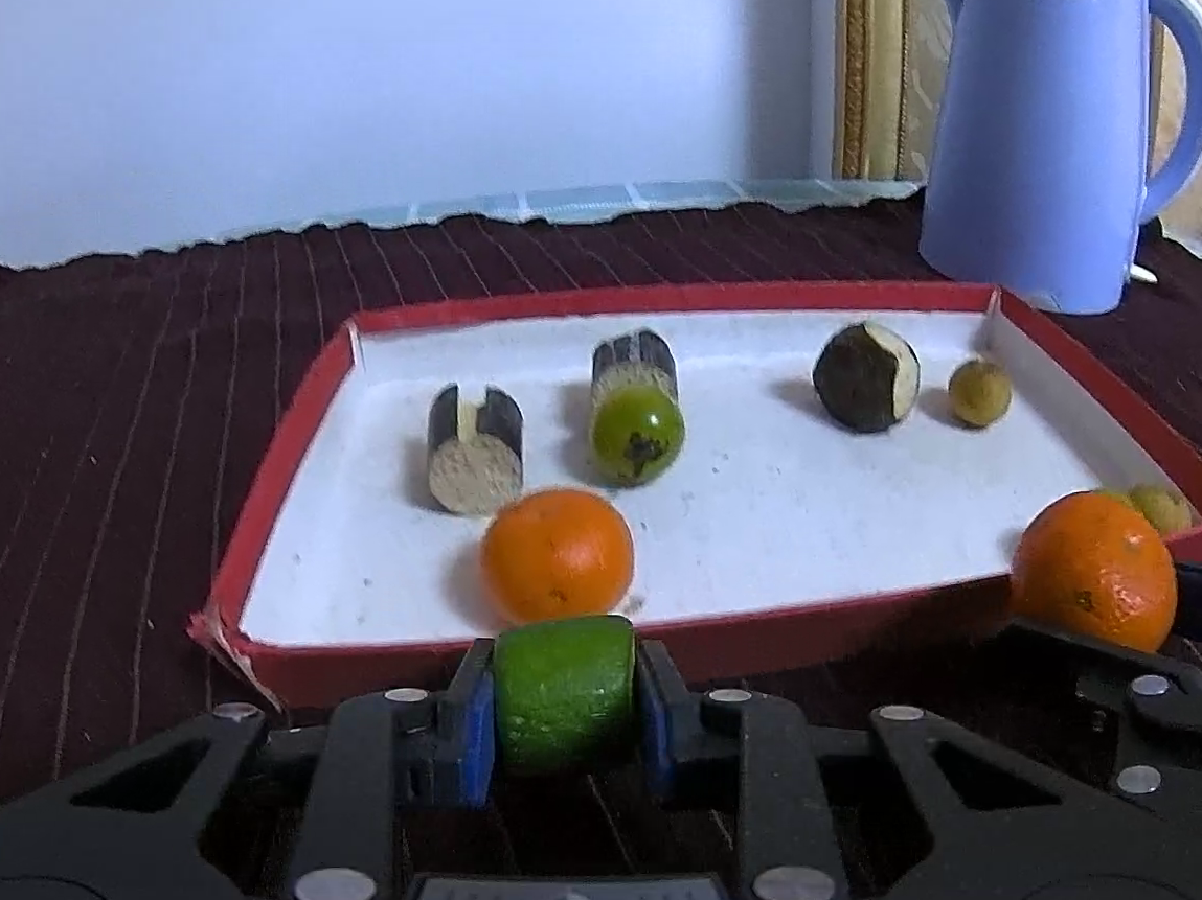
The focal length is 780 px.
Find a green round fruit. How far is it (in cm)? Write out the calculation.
Location: (635, 423)
Edges: (625, 386), (649, 481)
Span in the image = √((649 − 625)² + (481 − 386)²) = 98 px
Actual span ≈ 3.3 cm
Distance from the camera = focal length × actual span ÷ span in the image = 780 × 3.3 ÷ 98 = 26.3 cm
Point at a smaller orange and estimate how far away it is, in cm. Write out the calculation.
Location: (560, 551)
Edges: (481, 562), (633, 544)
Span in the image = √((633 − 481)² + (562 − 544)²) = 153 px
Actual span ≈ 4.1 cm
Distance from the camera = focal length × actual span ÷ span in the image = 780 × 4.1 ÷ 153 = 20.9 cm
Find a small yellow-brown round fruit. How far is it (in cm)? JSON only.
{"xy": [978, 391], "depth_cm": 28.1}
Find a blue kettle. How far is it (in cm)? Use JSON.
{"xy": [1042, 192], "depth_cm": 37.9}
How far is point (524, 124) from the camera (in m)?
0.81
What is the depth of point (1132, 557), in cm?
13.5
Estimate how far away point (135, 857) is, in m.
0.06
